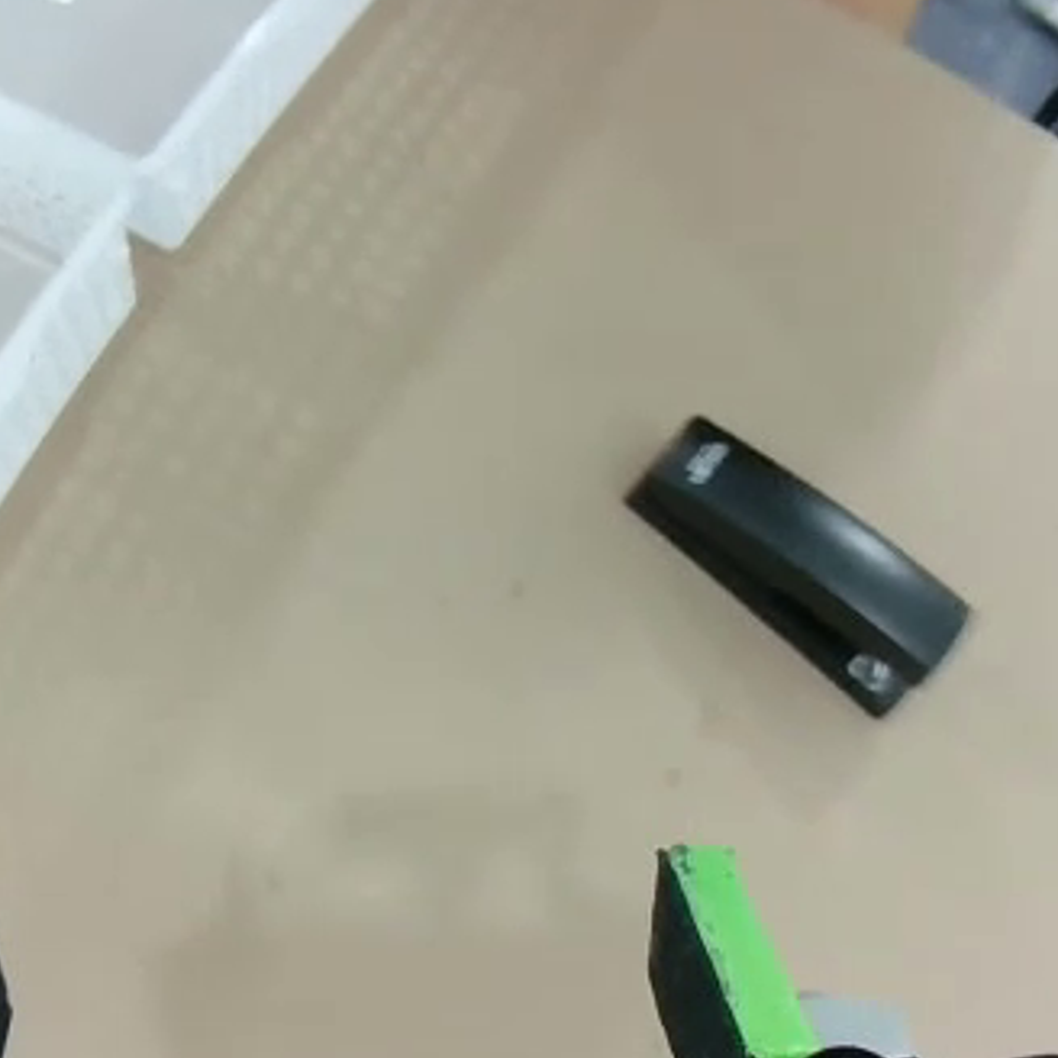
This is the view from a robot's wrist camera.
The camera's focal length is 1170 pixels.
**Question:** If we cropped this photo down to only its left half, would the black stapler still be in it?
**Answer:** no

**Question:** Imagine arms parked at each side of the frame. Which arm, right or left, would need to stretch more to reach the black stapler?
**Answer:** left

